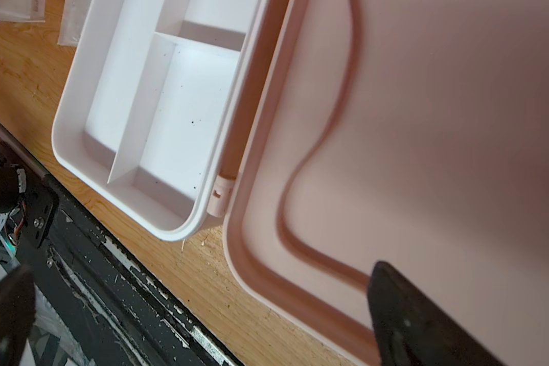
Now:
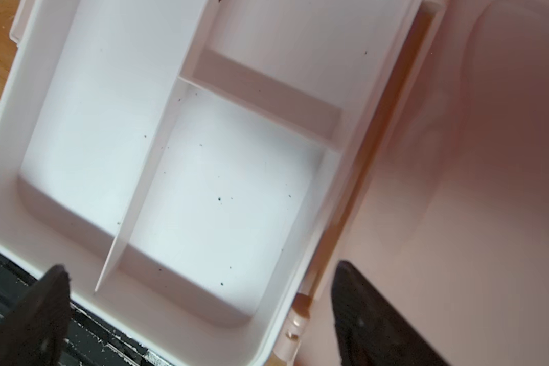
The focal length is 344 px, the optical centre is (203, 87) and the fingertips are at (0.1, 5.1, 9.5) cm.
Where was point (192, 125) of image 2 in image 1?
[177, 73]
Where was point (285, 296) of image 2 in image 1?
[212, 166]
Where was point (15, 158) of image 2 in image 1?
[81, 118]
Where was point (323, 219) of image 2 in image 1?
[233, 103]
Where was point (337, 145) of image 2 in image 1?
[242, 53]
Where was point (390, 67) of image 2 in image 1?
out of view
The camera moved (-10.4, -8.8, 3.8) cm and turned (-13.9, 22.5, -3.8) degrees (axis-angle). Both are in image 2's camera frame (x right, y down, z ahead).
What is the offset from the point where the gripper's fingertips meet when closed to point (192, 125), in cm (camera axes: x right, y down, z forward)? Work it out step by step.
Same point in image 1: (177, 73)
Lens distortion: small
Corrected for the turn = (177, 73) rotated by (13.9, -22.5, 3.8) degrees = (28, -28)
Disparity in x = 28 - 192 = -164 px
Pixels from centre = 28 - 203 = -175 px
Depth = (focal length · move right - pixels from centre · move ahead) / disparity = (344 · (-10.4) - (-175) · 3.8) / (-164) = (-3577.6 - (-665)) / (-164) = -2912.6 / (-164) = 17.8 cm
Right of the camera ≈ -0.6 cm
Down from the camera ≈ 1.8 cm
Offset = (right, down, depth) - fingertips = (-0.6, 1.8, 17.8) - (0.1, 5.1, 9.5) = (-0.7, -3.3, 8.3) cm
Would the fingertips close on that exact spot? no
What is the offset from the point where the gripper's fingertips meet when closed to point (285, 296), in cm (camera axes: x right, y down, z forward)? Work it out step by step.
Same point in image 1: (212, 166)
Lens distortion: small
Corrected for the turn = (212, 166) rotated by (13.9, -22.5, 3.8) degrees = (69, 78)
Disparity in y = 78 - 296 = -218 px
Pixels from centre = 78 - 87 = -9 px
Depth = (focal length · move down - pixels from centre · move ahead) / disparity = (344 · (-8.8) - (-9) · 3.8) / (-218) = (-3027.2 - (-34.2)) / (-218) = -2993 / (-218) = 13.7 cm
Right of the camera ≈ 3.3 cm
Down from the camera ≈ 7.7 cm
Offset = (right, down, depth) - fingertips = (3.3, 7.7, 13.7) - (0.1, 5.1, 9.5) = (3.2, 2.6, 4.2) cm
Would the fingertips close on that exact spot? no
